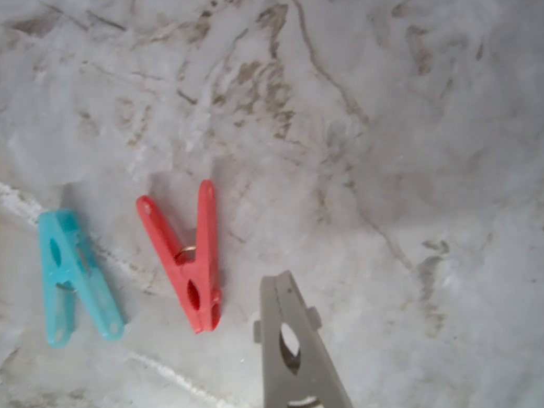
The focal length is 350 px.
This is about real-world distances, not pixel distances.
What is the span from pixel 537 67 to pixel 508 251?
0.06m

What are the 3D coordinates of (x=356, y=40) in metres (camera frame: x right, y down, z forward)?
(0.030, -0.054, 0.133)

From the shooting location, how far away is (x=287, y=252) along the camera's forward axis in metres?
0.14

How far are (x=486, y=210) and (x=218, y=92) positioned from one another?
10.9 centimetres

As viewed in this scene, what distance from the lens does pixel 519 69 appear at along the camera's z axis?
0.13 metres

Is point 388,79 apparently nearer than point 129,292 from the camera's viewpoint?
Yes

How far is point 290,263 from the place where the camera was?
142 mm

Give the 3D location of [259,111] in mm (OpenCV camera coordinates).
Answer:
(-5, -32, 140)

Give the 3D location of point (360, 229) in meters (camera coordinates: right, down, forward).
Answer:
(0.035, 0.010, 0.138)

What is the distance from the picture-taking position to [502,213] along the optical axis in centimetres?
13.0

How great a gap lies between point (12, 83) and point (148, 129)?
6.1cm

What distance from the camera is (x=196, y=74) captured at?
0.14 metres

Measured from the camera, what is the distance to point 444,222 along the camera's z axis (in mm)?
133

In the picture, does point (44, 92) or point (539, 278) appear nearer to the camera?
point (539, 278)

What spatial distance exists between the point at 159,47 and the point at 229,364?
12.4 cm

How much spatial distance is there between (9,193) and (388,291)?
167mm

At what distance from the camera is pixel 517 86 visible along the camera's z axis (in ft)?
0.42

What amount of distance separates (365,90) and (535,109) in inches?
2.33

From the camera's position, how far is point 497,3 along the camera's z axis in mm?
126

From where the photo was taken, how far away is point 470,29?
128mm
